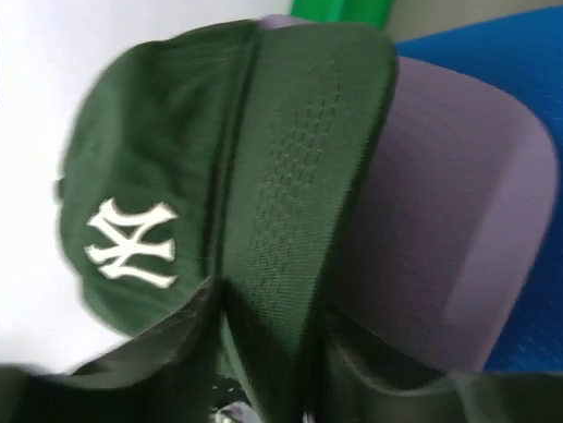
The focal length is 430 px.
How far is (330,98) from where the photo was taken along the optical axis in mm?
108

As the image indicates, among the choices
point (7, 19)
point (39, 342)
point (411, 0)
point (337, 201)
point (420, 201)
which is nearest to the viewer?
point (337, 201)

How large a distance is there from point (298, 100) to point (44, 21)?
67.4cm

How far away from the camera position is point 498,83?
0.130 metres

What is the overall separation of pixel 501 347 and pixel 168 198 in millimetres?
121

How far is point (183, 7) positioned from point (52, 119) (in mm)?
269

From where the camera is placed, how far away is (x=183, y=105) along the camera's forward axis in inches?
6.23

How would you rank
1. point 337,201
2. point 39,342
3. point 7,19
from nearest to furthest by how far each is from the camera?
point 337,201
point 7,19
point 39,342

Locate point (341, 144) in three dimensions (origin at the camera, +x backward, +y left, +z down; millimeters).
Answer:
(-101, -14, -16)

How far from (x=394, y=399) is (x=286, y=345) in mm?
62

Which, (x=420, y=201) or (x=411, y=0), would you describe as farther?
(x=411, y=0)

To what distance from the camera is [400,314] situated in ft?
0.390

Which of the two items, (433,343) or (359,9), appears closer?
(433,343)

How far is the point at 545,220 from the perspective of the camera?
118 millimetres

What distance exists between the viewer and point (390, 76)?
0.325ft

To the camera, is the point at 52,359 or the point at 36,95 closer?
the point at 36,95

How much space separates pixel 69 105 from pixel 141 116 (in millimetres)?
583

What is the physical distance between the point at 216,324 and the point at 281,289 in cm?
1.8

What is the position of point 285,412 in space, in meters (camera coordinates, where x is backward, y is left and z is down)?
(-0.103, -0.001, 0.049)

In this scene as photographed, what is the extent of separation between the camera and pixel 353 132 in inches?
3.93

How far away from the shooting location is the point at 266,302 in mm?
109

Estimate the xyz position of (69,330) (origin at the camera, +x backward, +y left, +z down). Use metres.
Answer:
(-0.726, 0.371, 0.208)

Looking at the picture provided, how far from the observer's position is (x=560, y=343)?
0.117m
